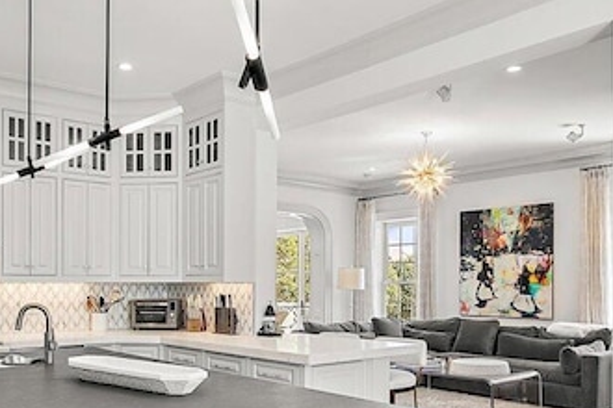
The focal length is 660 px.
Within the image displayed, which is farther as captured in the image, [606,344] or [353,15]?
[606,344]

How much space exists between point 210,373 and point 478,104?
14.6 ft

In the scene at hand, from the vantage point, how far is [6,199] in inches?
192

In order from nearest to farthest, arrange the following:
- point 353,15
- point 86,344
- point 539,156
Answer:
point 353,15 → point 86,344 → point 539,156

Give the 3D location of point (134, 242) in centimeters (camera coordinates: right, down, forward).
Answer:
(-148, 33, 554)

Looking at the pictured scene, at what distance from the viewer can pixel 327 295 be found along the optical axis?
1097 centimetres

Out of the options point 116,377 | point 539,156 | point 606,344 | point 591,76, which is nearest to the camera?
point 116,377

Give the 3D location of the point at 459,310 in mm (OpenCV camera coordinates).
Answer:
(2173, 1571, 9840)

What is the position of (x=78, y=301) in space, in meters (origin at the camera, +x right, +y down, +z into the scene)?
(-1.98, 0.84, 5.49)

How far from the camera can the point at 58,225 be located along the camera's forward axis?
5.17 m

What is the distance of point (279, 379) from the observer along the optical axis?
3.85 m

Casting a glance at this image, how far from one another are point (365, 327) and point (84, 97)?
5.51 m

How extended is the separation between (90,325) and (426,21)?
141 inches

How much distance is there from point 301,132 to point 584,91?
107 inches

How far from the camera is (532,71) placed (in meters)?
5.58

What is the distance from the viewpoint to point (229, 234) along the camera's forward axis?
5.11 meters

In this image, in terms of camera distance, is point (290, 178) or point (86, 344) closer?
point (86, 344)

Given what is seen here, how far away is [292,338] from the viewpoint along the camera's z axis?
15.0 ft

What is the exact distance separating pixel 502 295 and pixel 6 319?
21.9ft

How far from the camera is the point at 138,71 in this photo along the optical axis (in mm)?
4919

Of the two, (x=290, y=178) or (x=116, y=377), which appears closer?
(x=116, y=377)

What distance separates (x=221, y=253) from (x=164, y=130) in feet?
4.32

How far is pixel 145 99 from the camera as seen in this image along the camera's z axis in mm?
5629
